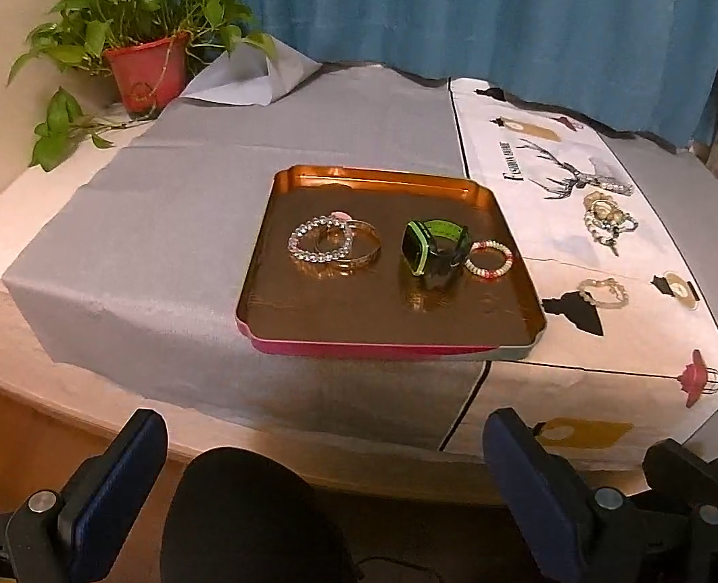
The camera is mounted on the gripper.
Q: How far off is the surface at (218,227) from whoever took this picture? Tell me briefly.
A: About 0.410 meters.
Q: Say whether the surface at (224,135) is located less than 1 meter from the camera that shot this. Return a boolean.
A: true
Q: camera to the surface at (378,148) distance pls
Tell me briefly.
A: Maybe 0.555 meters.
